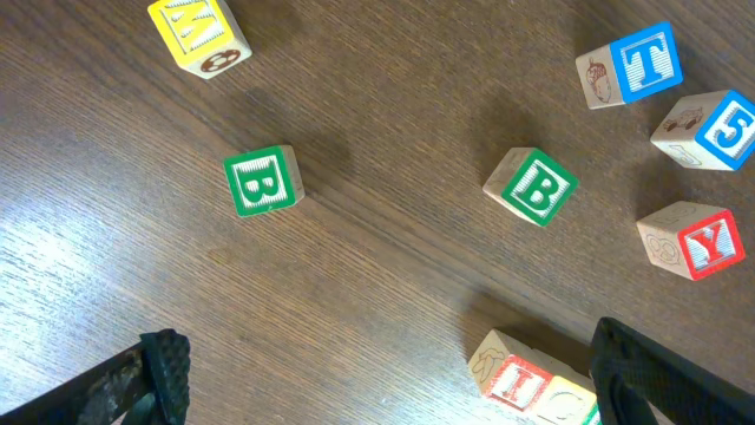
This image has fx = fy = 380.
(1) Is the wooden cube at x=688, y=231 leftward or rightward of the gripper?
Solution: right
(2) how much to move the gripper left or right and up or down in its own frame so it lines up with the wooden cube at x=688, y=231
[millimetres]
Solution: 164 right and 24 down
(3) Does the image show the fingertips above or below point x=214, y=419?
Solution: above
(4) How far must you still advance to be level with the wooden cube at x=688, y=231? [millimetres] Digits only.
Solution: 104
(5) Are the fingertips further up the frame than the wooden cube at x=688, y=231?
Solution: no
